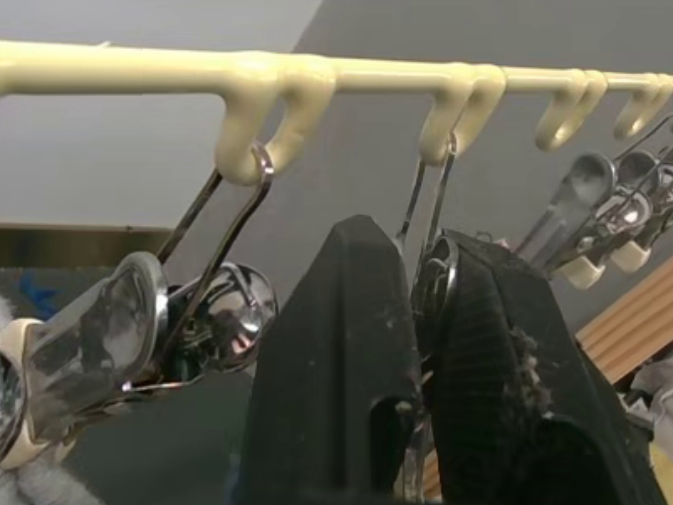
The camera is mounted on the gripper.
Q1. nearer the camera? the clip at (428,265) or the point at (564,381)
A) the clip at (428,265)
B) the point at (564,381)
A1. B

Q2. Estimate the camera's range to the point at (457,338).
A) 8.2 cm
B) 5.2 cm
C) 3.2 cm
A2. A

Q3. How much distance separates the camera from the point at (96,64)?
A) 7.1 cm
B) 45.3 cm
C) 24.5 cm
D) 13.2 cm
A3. A

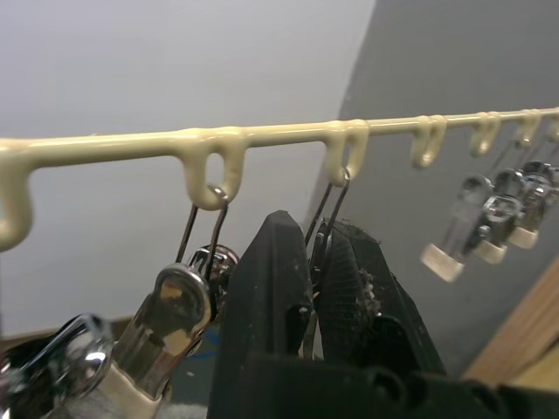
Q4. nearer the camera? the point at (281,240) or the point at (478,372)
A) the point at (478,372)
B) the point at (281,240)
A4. B

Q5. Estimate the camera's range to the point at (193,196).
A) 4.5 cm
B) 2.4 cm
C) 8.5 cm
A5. C

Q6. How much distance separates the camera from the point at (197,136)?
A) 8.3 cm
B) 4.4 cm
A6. A

